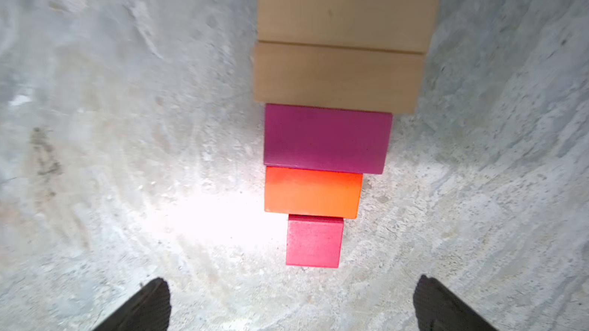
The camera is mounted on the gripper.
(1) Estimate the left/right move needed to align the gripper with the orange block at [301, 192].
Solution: right: 0.5 centimeters
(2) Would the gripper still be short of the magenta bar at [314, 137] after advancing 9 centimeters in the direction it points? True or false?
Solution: false
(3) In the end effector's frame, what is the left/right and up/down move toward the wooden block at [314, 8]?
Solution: right: 1.0 centimeters and up: 9.7 centimeters
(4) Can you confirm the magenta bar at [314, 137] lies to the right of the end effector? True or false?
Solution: true
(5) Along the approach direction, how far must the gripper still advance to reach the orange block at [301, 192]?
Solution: 5.0 centimeters
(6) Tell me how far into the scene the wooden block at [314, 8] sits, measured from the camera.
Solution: 11.0 centimeters
